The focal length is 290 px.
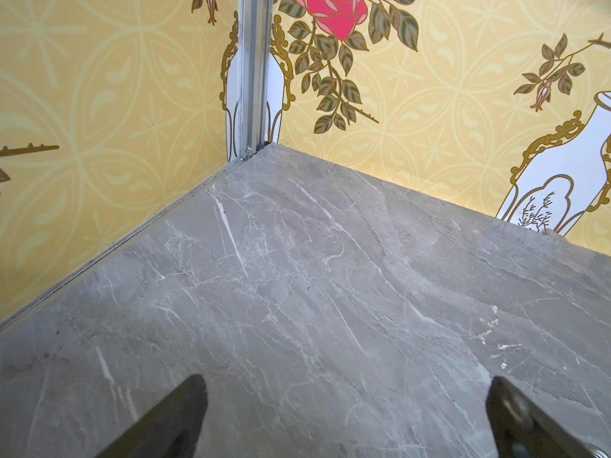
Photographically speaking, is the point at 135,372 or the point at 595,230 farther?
the point at 595,230

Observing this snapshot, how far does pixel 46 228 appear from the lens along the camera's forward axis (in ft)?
0.930

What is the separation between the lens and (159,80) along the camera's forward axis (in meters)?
0.344

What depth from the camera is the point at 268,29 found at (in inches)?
18.31

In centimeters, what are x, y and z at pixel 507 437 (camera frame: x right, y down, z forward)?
(5.8, 5.6, 7.6)

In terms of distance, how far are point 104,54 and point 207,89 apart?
6.05 inches

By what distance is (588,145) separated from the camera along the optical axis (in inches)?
15.35

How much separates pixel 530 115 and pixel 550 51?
0.260 feet

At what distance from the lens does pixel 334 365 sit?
22.6cm

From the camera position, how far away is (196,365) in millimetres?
216

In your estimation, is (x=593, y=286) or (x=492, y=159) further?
(x=492, y=159)

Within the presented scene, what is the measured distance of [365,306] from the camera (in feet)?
0.901

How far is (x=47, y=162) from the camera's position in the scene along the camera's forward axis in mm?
266

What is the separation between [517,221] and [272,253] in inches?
17.71

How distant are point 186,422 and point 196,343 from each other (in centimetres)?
14.6

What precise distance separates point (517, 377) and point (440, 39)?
1.360 feet

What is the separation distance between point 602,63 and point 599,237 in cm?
27.2

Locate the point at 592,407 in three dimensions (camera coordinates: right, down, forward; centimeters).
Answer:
(24.9, 14.6, 22.0)

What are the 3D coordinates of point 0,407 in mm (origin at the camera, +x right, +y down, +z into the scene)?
(-171, 95, 188)

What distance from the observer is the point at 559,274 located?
1.184ft

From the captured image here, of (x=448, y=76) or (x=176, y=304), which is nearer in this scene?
(x=176, y=304)

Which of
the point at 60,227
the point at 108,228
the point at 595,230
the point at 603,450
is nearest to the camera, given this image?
the point at 603,450

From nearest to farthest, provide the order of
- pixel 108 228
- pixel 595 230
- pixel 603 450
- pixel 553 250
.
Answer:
pixel 603 450 < pixel 108 228 < pixel 553 250 < pixel 595 230
